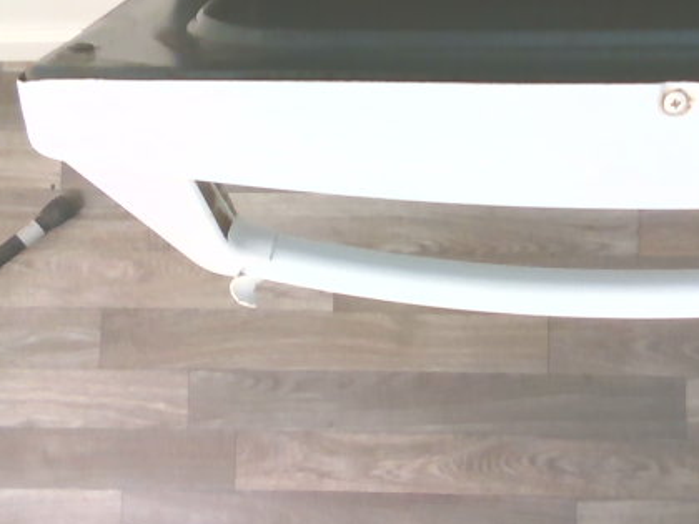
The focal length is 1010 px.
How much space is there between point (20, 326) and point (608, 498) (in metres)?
0.651

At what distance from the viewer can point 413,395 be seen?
3.553ft

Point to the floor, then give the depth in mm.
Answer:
(390, 486), 1082 mm

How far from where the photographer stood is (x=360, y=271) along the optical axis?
416 mm

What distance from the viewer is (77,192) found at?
1095 millimetres

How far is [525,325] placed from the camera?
3.548 feet

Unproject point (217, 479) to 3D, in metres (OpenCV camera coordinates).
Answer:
(-0.141, 0.232, 1.086)

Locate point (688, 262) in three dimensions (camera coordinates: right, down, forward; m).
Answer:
(0.364, 0.000, 1.081)

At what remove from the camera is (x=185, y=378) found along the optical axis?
108.9cm

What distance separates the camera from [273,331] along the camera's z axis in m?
1.088

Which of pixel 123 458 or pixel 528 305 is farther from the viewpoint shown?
pixel 123 458

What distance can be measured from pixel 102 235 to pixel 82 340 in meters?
0.114

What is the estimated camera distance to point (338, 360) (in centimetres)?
108.6

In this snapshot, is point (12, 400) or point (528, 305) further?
point (12, 400)

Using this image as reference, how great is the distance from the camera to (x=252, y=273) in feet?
1.395

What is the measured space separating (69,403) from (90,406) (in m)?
0.023

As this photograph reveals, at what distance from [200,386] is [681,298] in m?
0.747
